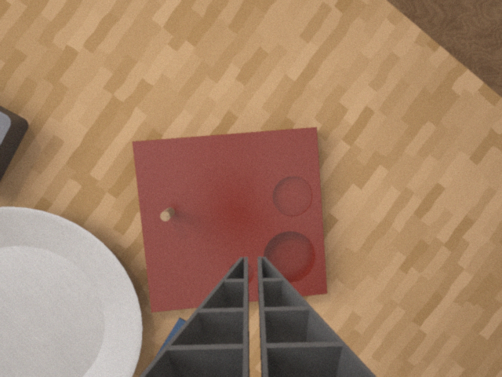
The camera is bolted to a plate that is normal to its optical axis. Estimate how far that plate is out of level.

approximately 6 degrees

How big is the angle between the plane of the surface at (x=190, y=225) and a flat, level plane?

approximately 0 degrees

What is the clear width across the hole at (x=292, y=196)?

approximately 3.9 centimetres

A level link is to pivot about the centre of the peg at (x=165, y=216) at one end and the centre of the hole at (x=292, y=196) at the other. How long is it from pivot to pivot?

approximately 11.9 centimetres

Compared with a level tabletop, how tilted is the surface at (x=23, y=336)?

approximately 0 degrees

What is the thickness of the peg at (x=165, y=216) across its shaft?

approximately 0.9 centimetres

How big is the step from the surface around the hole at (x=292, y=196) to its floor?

approximately 0.3 centimetres

